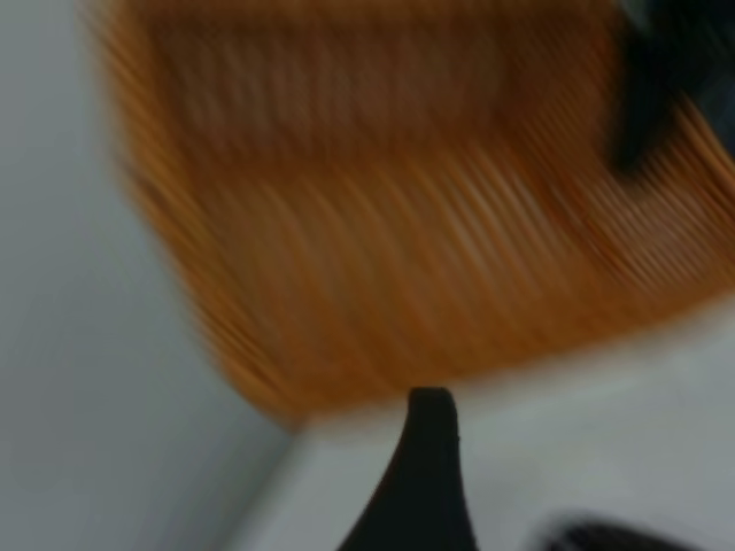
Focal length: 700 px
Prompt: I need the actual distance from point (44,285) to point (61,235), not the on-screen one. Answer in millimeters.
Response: Close to 28 mm.

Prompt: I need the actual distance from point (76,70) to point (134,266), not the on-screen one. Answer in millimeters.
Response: Close to 119 mm.

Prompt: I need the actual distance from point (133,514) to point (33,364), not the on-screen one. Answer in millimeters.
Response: Close to 90 mm.

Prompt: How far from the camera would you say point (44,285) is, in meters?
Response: Roughly 0.363 m from the viewpoint.

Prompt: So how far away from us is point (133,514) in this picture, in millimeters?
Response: That's 356 mm.

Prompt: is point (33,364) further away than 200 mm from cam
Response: yes

